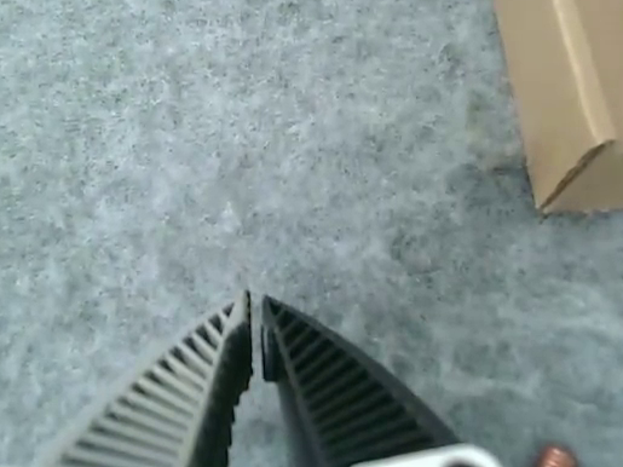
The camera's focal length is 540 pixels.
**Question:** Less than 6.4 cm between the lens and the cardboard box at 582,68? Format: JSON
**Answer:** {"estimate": false}

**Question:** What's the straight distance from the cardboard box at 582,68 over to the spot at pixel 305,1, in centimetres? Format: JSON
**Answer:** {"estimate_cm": 10.7}

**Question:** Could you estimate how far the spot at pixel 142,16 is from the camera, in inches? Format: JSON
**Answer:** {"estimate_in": 8.1}

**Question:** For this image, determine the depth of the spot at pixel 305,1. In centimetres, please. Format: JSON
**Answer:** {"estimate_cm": 20.4}

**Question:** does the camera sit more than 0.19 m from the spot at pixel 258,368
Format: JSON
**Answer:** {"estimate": false}

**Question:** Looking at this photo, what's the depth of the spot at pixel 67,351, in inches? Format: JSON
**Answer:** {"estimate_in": 6.4}

